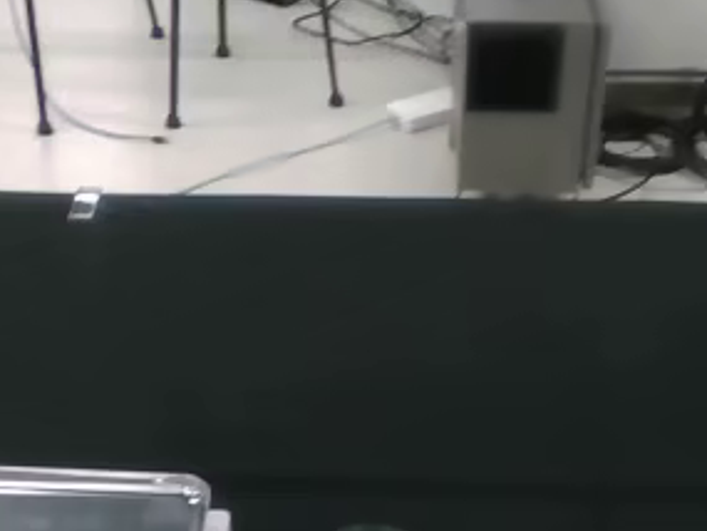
[INFO] the grey box at [527, 60] distance from viewpoint: 235 cm.
[INFO] the spot at pixel [693, 70] distance from viewpoint: 277 cm.
[INFO] the spot at pixel [551, 169] distance from viewpoint: 246 cm.
[INFO] the spot at pixel [234, 6] distance from viewpoint: 332 cm.
[INFO] the spot at pixel [226, 497] distance from viewpoint: 84 cm.
